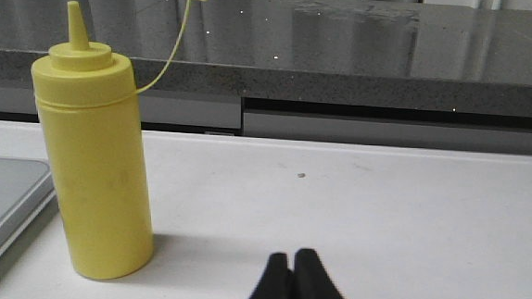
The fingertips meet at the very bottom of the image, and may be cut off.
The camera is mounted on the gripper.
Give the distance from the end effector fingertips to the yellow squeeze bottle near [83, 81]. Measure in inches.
9 inches
